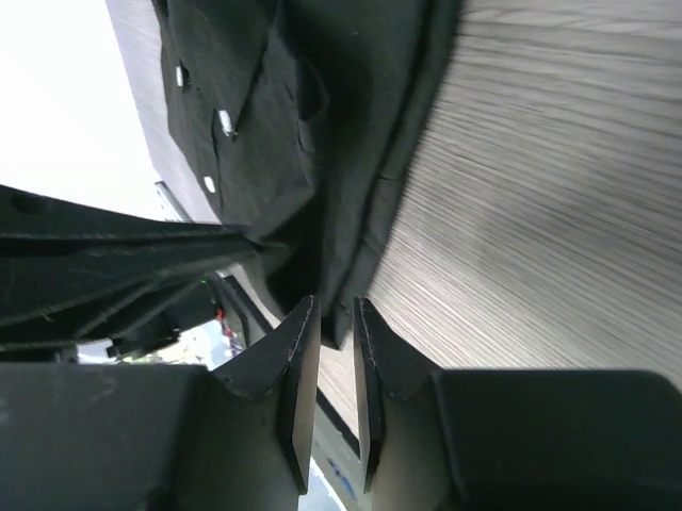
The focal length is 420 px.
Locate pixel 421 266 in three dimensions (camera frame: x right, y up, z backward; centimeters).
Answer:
(3.3, -0.5, -17.7)

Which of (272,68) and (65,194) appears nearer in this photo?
(272,68)

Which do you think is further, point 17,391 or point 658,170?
point 658,170

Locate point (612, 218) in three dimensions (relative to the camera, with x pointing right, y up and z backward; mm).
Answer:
(68, 9, -104)

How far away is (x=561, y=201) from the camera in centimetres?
11.4

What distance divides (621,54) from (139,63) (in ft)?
1.924

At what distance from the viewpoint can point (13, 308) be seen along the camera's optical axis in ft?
0.394

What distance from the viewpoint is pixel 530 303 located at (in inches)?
5.32

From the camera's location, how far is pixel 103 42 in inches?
24.27

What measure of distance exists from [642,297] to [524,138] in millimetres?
51

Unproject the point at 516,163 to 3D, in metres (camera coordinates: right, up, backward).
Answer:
(0.051, 0.027, -0.122)

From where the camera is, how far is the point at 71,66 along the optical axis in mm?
610

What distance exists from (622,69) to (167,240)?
14.7cm

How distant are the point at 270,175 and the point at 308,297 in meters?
0.095

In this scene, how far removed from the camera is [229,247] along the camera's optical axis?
0.553 feet

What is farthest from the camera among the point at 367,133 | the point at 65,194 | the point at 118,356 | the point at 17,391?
the point at 65,194

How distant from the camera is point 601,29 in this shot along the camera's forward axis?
0.303 feet

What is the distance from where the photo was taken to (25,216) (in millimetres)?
130

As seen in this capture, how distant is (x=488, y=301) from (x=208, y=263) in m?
0.109

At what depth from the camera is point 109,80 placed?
64.4cm

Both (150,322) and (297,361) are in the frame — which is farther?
(150,322)

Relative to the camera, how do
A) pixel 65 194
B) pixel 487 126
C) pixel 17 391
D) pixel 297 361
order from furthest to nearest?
pixel 65 194
pixel 487 126
pixel 297 361
pixel 17 391

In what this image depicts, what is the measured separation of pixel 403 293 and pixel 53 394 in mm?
168
